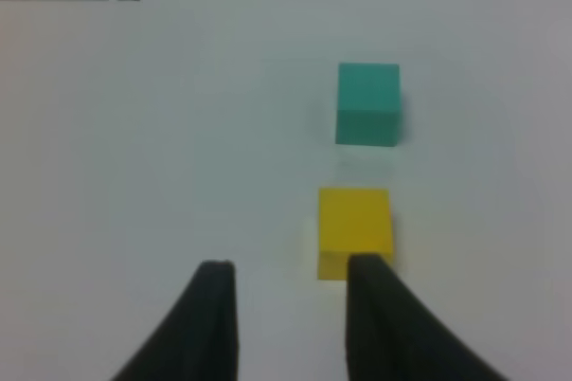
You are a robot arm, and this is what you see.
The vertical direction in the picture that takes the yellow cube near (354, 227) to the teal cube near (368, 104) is up.
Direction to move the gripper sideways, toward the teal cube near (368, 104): right.
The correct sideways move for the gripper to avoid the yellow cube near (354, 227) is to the left.
